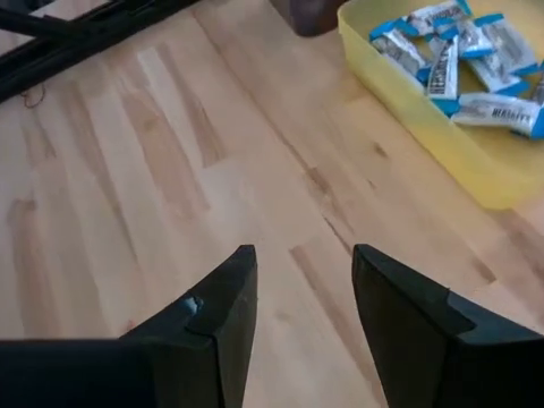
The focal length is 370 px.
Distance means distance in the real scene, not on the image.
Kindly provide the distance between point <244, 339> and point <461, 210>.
Looks like 29.2 cm.
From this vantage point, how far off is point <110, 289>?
35.1 cm, roughly.
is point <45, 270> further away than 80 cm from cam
nope
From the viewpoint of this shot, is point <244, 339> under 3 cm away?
nope
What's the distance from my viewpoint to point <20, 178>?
I'd estimate 44.4 cm.
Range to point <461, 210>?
I'd estimate 31.8 cm.
